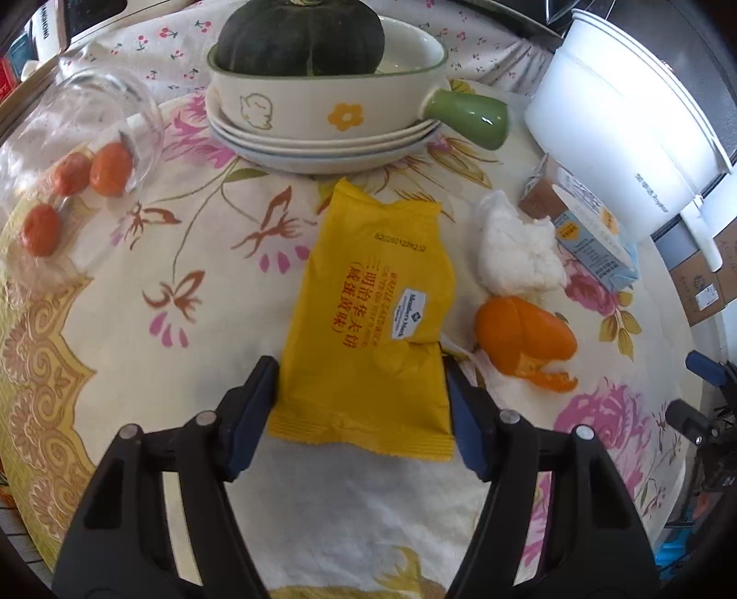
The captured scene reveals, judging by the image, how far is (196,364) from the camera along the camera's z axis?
113 mm

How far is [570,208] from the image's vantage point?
0.15m

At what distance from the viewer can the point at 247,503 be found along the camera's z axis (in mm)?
92

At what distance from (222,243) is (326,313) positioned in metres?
0.07

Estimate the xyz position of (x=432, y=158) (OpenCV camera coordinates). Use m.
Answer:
(0.055, -0.096, 0.185)

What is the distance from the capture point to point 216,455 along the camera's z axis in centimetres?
6.3

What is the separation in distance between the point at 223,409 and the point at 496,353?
11.5 centimetres

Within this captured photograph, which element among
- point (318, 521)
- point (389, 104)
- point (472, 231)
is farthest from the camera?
point (472, 231)

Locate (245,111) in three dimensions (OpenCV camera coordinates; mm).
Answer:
(-55, -89, 113)

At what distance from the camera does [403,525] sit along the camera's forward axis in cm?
9.6

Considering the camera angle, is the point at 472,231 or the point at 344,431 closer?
the point at 344,431

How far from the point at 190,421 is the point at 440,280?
108 millimetres

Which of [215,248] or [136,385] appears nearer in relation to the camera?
[136,385]

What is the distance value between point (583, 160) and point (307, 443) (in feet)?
0.97

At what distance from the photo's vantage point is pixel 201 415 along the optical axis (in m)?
0.07

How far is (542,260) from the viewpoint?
122 mm

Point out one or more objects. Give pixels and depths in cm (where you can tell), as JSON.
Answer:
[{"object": "flowered tablecloth", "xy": [184, 276], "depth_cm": 12.9}, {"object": "stacked dishes", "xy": [322, 152], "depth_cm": 13.2}, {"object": "yellow snack wrapper", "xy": [373, 322], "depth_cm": 11.3}, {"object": "crumpled white tissue", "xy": [514, 249], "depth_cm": 12.0}, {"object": "tipped glass jar", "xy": [96, 120]}, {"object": "dark green squash", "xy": [300, 36]}]

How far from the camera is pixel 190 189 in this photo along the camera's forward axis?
150 millimetres
